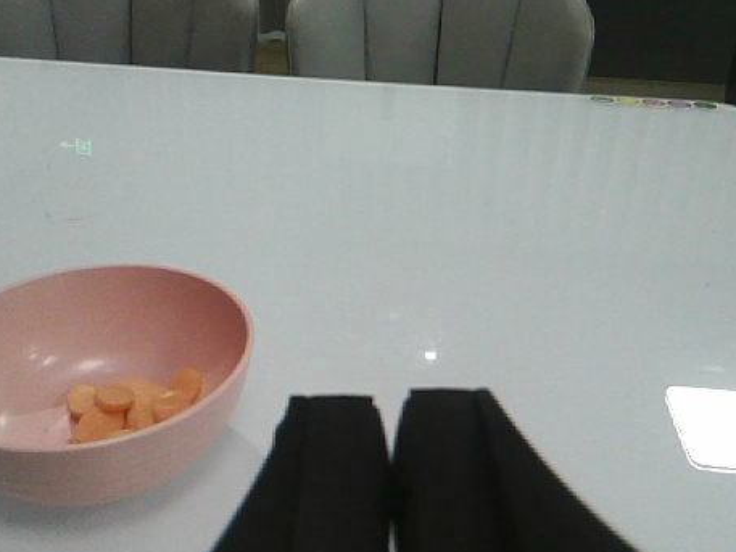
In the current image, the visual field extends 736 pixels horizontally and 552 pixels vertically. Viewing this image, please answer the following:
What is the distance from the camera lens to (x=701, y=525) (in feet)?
1.12

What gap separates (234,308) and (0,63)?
670mm

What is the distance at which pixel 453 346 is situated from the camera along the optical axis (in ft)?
1.47

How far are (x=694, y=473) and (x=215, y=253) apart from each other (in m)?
0.32

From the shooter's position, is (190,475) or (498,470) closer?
(498,470)

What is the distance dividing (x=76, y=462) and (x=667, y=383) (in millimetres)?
297

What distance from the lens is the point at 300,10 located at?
3.882ft

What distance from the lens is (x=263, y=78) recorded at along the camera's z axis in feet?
2.89

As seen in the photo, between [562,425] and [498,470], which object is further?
[562,425]

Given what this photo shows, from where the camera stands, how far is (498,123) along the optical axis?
0.78 meters

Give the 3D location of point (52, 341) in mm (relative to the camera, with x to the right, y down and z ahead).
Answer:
(-149, 31, 379)

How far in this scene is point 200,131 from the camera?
28.66 inches

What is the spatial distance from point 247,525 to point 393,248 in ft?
1.51

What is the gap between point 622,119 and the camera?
0.80 m

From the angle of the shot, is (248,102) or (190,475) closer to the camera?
(190,475)

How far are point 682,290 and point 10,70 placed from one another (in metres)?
0.73

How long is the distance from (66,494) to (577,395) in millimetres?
248

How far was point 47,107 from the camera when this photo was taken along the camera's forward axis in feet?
2.53

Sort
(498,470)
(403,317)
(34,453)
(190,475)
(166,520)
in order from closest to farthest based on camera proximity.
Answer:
(498,470)
(34,453)
(166,520)
(190,475)
(403,317)

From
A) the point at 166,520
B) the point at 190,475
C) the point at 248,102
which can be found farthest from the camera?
the point at 248,102

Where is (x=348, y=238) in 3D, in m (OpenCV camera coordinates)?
(-0.014, -0.026, 0.553)

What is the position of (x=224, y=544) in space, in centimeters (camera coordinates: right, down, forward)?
(-1.5, 2.8, 8.6)

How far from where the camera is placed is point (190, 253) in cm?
52.9
